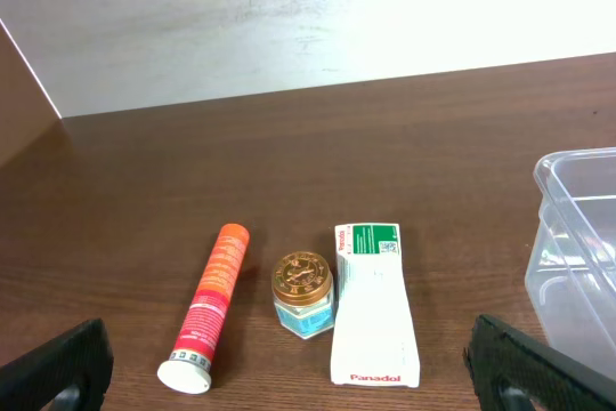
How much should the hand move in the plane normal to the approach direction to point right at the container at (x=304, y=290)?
right: 0.8 cm, then down: 8.0 cm
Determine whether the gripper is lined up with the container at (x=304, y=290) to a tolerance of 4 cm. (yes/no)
no
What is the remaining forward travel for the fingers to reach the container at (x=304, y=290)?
around 11.8 cm
